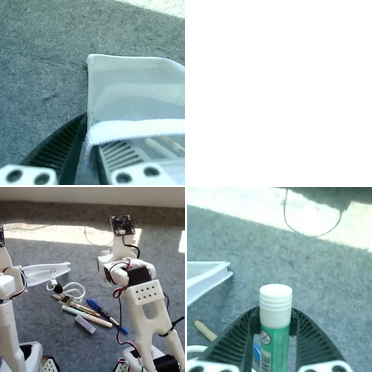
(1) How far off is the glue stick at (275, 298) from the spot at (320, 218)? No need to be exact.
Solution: 22 centimeters
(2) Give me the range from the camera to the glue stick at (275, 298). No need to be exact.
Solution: 11 centimeters
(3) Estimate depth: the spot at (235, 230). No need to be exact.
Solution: 30 centimeters
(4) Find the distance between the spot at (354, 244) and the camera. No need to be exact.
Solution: 27 centimeters
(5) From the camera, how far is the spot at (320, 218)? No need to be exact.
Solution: 29 centimeters
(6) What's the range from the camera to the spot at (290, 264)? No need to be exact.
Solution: 28 centimeters
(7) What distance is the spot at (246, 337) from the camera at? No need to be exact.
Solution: 10 centimeters
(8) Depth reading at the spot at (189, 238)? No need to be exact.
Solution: 31 centimeters
